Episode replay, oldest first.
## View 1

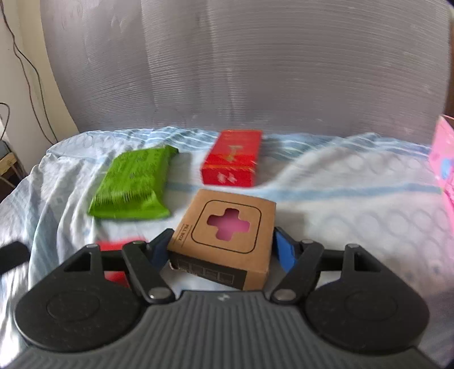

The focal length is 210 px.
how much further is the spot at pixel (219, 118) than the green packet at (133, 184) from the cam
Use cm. 12.0 centimetres
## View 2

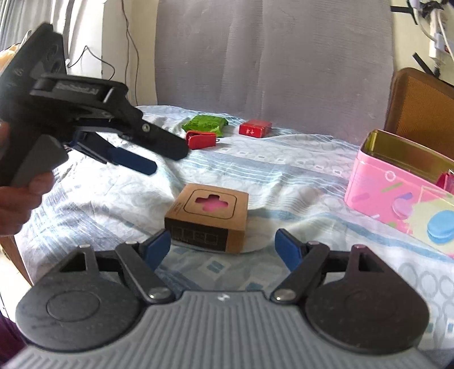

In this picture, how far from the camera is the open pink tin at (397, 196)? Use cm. 16.8 centimetres
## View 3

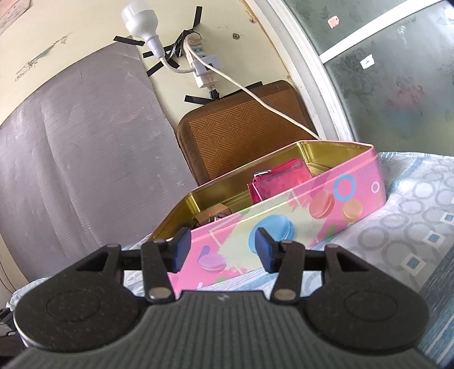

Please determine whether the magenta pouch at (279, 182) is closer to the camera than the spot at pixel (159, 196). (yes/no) yes
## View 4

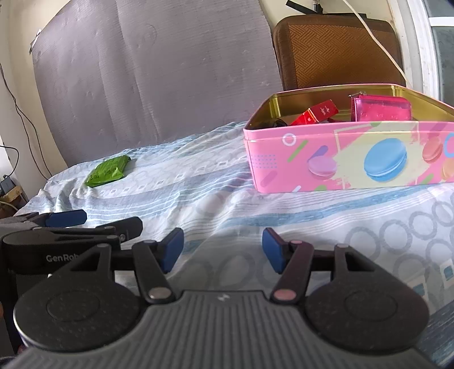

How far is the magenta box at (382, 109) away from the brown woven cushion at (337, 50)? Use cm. 23.7 centimetres
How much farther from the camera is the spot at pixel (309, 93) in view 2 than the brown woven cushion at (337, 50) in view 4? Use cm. 10.9 centimetres
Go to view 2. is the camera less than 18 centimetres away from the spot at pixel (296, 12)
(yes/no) no
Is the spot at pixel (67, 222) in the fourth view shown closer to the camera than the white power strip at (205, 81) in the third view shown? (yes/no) yes
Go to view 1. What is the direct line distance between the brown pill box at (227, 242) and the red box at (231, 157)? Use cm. 10.9 centimetres
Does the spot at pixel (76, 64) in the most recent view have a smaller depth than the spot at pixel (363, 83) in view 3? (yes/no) no
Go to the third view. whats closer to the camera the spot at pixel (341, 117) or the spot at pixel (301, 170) the spot at pixel (301, 170)
